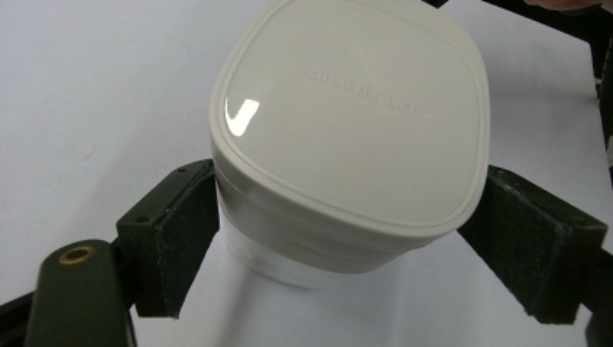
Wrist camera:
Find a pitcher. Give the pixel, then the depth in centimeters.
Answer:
not in view
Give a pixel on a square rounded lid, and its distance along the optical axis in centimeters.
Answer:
(354, 109), 7.0 cm
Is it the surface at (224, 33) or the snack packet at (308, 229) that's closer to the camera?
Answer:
no snack packet in view
